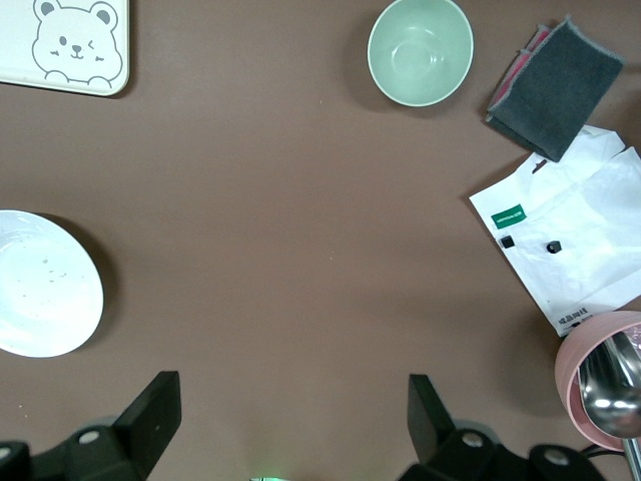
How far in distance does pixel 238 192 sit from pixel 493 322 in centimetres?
41.8

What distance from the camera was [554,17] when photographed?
1.554ft

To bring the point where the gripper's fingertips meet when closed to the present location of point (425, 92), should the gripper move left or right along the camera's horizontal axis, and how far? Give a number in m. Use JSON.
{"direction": "right", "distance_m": 0.137}

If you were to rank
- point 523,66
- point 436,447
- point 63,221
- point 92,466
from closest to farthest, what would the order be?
1. point 92,466
2. point 436,447
3. point 523,66
4. point 63,221

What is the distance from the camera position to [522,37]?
0.480 meters

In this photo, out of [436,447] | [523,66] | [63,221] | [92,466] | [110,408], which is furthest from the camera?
[110,408]

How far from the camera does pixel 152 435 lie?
125 mm

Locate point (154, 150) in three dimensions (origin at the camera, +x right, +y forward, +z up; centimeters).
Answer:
(-22.9, 52.5, 12.4)

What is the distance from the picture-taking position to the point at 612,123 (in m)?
0.502

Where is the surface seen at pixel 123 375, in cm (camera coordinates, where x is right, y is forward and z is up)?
(-31.9, 61.5, -21.3)

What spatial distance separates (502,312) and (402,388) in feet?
0.634

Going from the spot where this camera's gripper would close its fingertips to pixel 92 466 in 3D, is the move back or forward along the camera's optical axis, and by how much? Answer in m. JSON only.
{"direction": "back", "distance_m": 0.071}

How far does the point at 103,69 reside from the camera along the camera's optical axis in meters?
0.499

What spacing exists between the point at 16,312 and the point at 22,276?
0.196ft

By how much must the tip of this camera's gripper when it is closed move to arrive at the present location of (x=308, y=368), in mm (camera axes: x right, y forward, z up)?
(-11, 440, -137)

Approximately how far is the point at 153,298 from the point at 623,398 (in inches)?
26.96

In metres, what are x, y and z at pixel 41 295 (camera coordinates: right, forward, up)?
(-0.422, 0.576, -0.079)

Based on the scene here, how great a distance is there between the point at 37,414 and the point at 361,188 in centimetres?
64.5

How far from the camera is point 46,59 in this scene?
1.632ft

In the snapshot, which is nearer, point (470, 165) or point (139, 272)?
point (470, 165)

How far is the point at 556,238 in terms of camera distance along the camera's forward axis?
0.537 metres

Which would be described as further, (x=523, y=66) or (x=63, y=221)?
(x=63, y=221)

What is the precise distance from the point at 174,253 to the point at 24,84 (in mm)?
291

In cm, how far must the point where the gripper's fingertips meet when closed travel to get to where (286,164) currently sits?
39.9

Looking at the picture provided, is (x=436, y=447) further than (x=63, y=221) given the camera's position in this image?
No

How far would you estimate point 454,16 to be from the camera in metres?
0.443

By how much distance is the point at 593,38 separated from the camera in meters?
0.478
